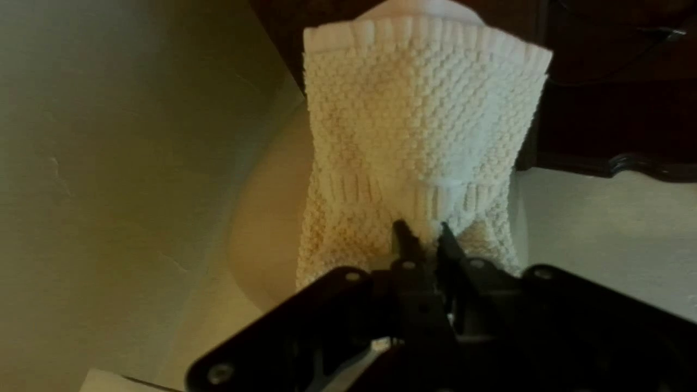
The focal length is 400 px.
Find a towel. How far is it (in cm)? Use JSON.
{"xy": [408, 119], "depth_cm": 14.5}
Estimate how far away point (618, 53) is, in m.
0.434
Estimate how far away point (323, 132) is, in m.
0.158
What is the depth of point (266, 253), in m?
0.268
